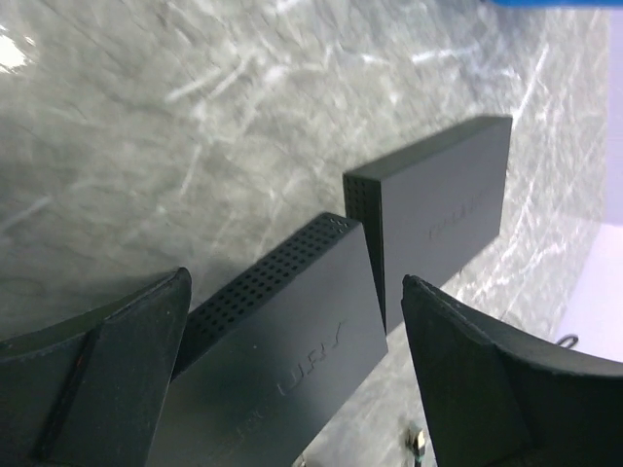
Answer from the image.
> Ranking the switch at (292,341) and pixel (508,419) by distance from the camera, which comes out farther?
the switch at (292,341)
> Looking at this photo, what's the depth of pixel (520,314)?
536 millimeters
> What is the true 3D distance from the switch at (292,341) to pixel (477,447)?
96 millimeters
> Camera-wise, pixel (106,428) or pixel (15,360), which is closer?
pixel (15,360)
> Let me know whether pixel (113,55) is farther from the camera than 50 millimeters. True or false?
true
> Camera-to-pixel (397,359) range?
303 millimeters
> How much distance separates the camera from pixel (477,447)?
82 millimeters
